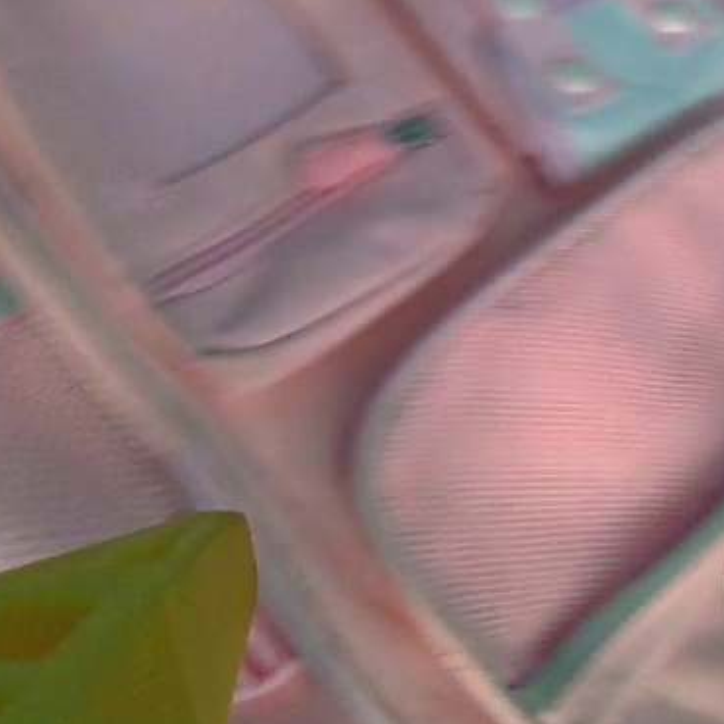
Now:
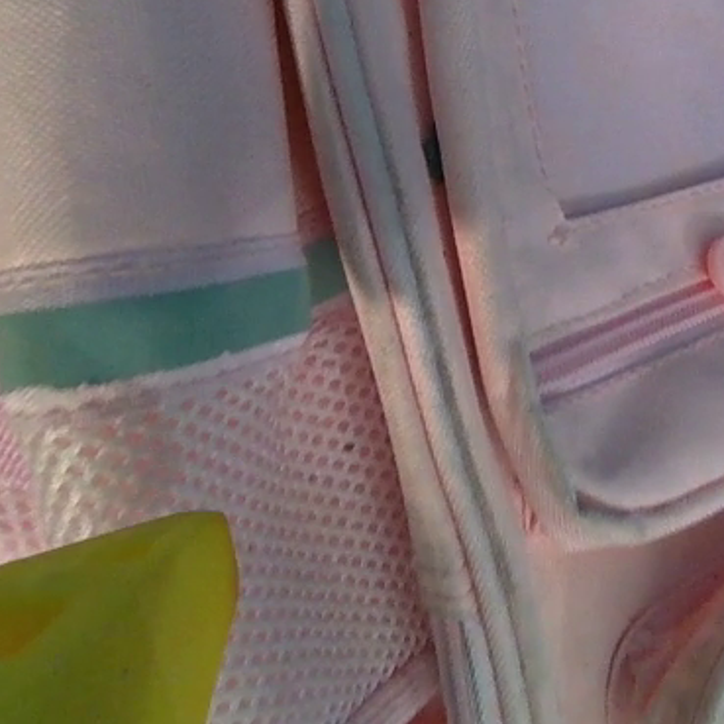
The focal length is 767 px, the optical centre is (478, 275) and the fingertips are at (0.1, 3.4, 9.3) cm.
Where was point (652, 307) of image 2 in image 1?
[262, 216]
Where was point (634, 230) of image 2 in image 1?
[229, 174]
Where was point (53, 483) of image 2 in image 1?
out of view
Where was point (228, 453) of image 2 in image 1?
out of view
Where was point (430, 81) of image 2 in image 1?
[12, 151]
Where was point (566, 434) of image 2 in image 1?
[188, 315]
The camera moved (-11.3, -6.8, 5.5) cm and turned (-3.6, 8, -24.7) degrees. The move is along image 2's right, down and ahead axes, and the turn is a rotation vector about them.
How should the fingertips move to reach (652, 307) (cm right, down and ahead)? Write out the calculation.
Same point in image 1: (262, 216)
Lens distortion: small
Corrected for the turn = (262, 216) rotated by (3.6, -8, 24.7) degrees = (200, 51)
Disparity in x = 200 - 652 = -452 px
Pixels from centre = 200 - 478 = -278 px
Depth = (focal length * move right - pixels from centre * move ahead) / disparity = (767 * (-11.3) - (-278) * 5.5) / (-452) = (-8667.1 - (-1529)) / (-452) = -7138.1 / (-452) = 15.8 cm
Right of the camera = (x - centre x) * depth / focal length = (652 - 478) * 15.8 / 767 = 3.6 cm
Down from the camera = (y - centre y) * depth / focal length = (307 - 275) * 15.8 / 767 = 0.7 cm
Offset = (right, down, depth) - fingertips = (3.6, 0.7, 15.8) - (0.1, 3.4, 9.3) = (3.5, -2.7, 6.5) cm
Between the fingers? no
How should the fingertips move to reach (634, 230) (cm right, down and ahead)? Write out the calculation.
Same point in image 1: (229, 174)
Lens distortion: small
Corrected for the turn = (229, 174) rotated by (3.6, -8, 24.7) degrees = (185, -6)
Disparity in x = 185 - 634 = -449 px
Pixels from centre = 185 - 478 = -293 px
Depth = (focal length * move right - pixels from centre * move ahead) / disparity = (767 * (-11.3) - (-293) * 5.5) / (-449) = (-8667.1 - (-1611.5)) / (-449) = -7055.6 / (-449) = 15.7 cm
Right of the camera = (x - centre x) * depth / focal length = (634 - 478) * 15.7 / 767 = 3.2 cm
Down from the camera = (y - centre y) * depth / focal length = (230 - 275) * 15.7 / 767 = -0.9 cm
Offset = (right, down, depth) - fingertips = (3.2, -0.9, 15.7) - (0.1, 3.4, 9.3) = (3.1, -4.3, 6.4) cm
Between the fingers? no
